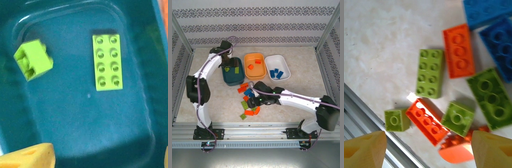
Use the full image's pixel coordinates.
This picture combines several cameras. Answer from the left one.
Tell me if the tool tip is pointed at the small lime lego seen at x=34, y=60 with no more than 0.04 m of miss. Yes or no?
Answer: No
